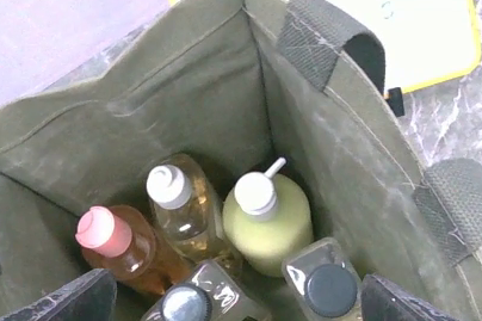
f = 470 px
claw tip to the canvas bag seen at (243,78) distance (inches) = 8.7
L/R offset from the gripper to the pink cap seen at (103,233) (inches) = left by 4.0
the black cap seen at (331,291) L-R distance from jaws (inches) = right by 2.2
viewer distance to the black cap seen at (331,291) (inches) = 12.1
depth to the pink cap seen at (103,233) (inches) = 13.1
